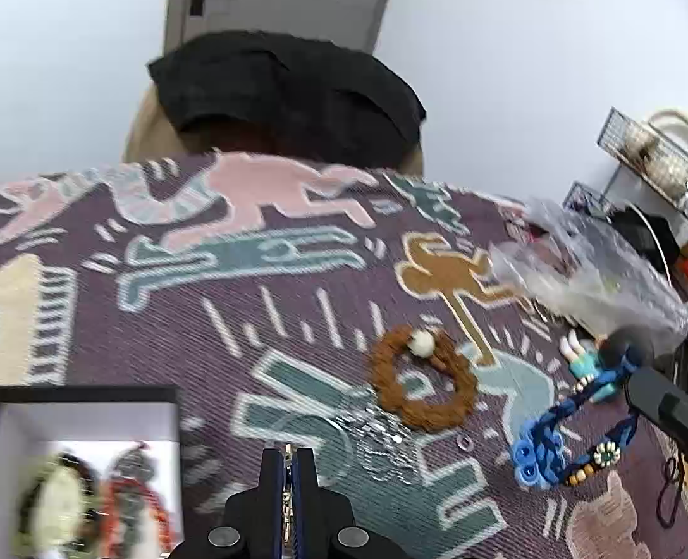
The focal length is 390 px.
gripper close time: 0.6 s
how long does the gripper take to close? the gripper takes 0.6 s to close.
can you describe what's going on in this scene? a patterned purple cloth is covered with bracelets and other jewelry-like bits, with an open box in one corner and a crumpled clear plastic bag off to the side. dark gripper jaws reach in from the bottom, and there's a wire basket and a pale wall further back.
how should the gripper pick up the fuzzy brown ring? pinch the soft band gently from both sides
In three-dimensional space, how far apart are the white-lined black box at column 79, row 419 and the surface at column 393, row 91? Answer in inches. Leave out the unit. 27.5
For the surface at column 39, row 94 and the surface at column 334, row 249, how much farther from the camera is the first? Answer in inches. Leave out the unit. 26.9
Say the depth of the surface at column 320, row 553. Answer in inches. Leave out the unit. 2.6
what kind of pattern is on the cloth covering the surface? it has cartoonish figures outlined in pale thread, with short dashes around them, on a dark purple background.
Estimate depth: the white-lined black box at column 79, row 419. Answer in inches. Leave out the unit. 6.2
